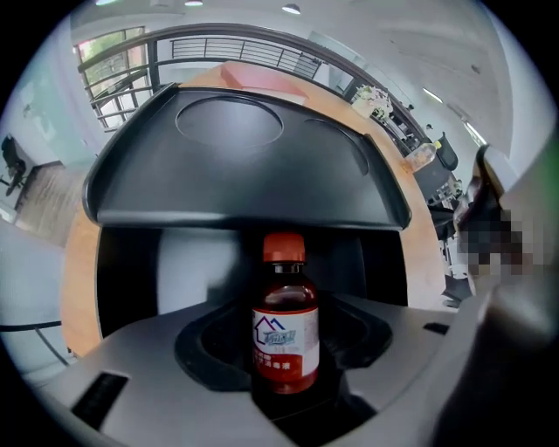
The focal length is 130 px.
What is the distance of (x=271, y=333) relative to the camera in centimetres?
6.2

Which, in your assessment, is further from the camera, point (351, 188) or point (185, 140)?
point (351, 188)

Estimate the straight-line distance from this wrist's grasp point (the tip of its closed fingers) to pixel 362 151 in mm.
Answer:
166

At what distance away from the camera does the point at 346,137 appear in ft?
0.418

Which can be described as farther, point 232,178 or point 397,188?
point 397,188

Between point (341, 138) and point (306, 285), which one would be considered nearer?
point (306, 285)

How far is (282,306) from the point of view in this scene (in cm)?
6.6

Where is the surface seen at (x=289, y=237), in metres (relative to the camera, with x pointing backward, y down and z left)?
(-0.078, 0.007, -0.004)

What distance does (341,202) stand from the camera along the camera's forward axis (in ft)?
0.279

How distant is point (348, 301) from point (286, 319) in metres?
0.035

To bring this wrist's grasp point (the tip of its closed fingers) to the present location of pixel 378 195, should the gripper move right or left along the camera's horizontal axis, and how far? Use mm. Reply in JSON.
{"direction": "right", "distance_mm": 84}

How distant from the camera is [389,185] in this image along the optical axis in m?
0.115

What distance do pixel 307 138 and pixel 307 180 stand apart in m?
0.050

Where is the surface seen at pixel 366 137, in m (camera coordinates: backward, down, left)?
(-0.140, -0.119, -0.114)

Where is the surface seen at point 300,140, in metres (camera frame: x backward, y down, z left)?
(-0.096, -0.070, -0.015)

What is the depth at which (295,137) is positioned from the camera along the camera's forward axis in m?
0.095

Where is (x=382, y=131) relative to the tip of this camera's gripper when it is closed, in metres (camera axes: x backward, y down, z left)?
(-0.464, -0.620, -0.591)

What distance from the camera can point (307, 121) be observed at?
0.366ft

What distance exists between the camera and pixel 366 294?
0.140 m

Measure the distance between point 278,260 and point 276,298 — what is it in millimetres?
21

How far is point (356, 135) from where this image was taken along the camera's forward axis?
0.140 metres

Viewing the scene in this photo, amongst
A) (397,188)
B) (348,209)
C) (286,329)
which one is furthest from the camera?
(397,188)

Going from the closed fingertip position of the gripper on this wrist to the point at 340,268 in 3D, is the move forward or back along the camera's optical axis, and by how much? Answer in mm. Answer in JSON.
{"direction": "forward", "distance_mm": 31}

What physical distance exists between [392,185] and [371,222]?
0.068 meters

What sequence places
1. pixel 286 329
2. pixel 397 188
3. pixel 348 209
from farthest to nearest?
1. pixel 397 188
2. pixel 348 209
3. pixel 286 329

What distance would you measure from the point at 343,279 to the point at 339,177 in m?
0.112

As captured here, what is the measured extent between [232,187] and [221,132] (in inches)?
1.88
